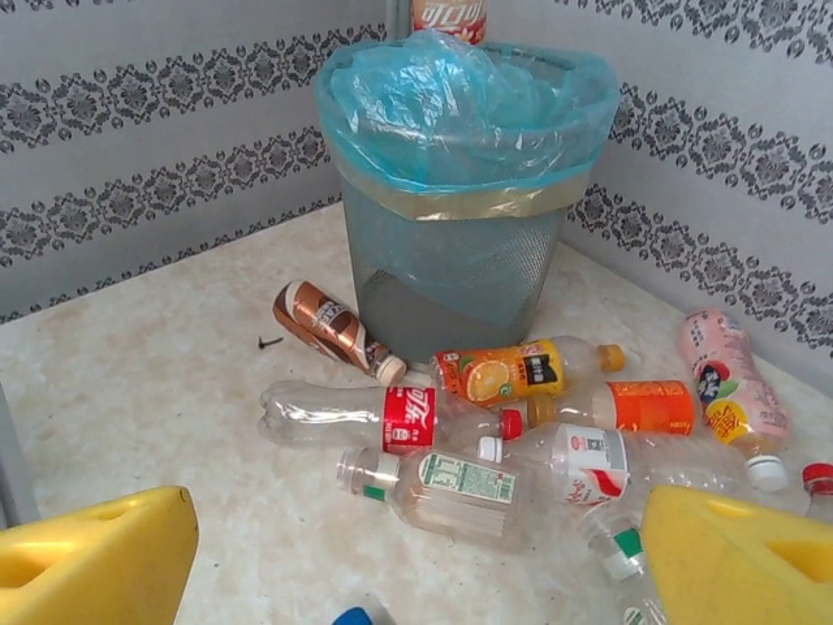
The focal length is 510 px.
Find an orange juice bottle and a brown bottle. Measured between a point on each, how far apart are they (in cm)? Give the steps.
Orange juice bottle: pixel (514, 373), depth ≈ 50.6 cm
Brown bottle: pixel (336, 330), depth ≈ 55.0 cm
Gap in the image plane ≈ 18.7 cm
Depth gap = 55.0 - 50.6 = 4.4 cm
Straight-line distance = sqrt(gap in the image plane^2 + depth gap^2) = sqrt(18.7^2 + 4.4^2) = 19.2 cm
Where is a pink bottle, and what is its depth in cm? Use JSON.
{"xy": [729, 383], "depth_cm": 49.6}
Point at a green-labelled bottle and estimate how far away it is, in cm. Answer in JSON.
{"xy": [449, 486], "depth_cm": 40.7}
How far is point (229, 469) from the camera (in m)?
0.48
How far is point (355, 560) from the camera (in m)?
0.42
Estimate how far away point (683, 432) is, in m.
0.48
